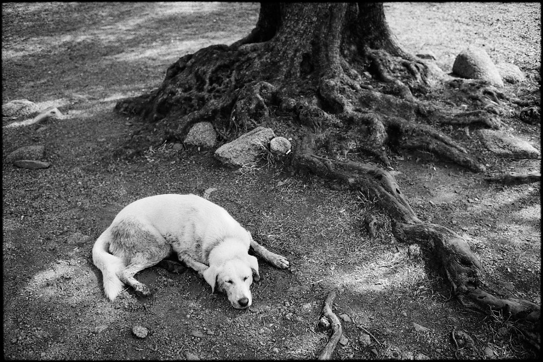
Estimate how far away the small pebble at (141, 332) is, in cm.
414.1
